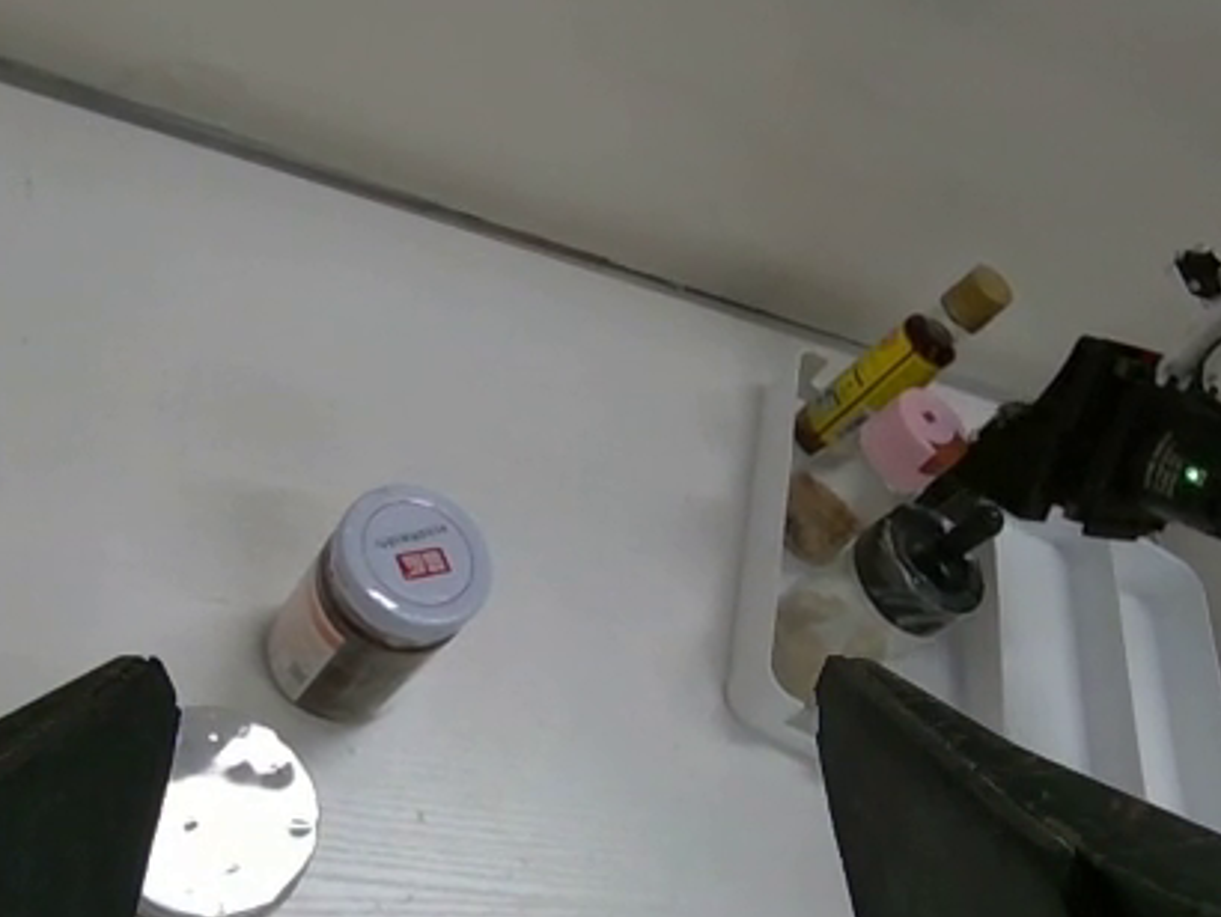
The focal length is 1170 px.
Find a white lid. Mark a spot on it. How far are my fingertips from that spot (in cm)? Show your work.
Where the fingertips would meet: pixel (492, 680), depth ≈ 14.9 cm
White lid: pixel (406, 564), depth ≈ 42.5 cm
Ahead = object depth − fingertip depth = 42.5 − 14.9 = 27.6 cm
Right of the fingertips ≈ -4.2 cm
Down from the fingertips ≈ -1.2 cm
Straight-line distance = √(ahead² + right² + down²) = √(27.6² + (-4.2)² + (-1.2)²) = 27.9 cm
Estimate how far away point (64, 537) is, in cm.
46.8
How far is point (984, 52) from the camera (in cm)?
64.7
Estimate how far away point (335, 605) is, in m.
0.424
